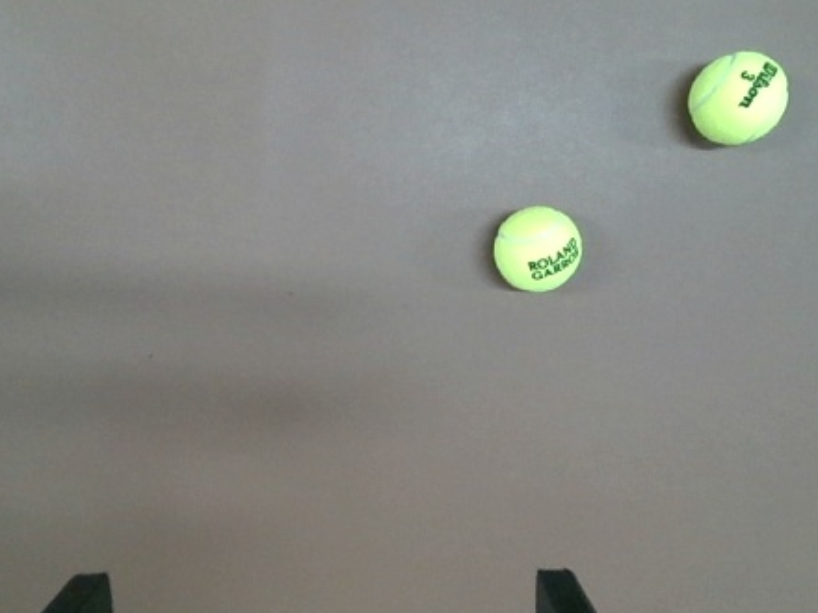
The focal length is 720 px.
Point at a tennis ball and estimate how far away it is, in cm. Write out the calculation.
Position in the image: (737, 101)
Edge pixels: (738, 52), (738, 143)
Apparent span = 143 - 52 = 91 px
Actual span ≈ 6.7 cm
Depth = focal length × actual span / apparent span = 720 × 6.7 / 91 = 53.0 cm
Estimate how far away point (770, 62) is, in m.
0.534
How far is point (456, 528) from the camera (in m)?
0.660
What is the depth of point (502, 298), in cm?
62.0
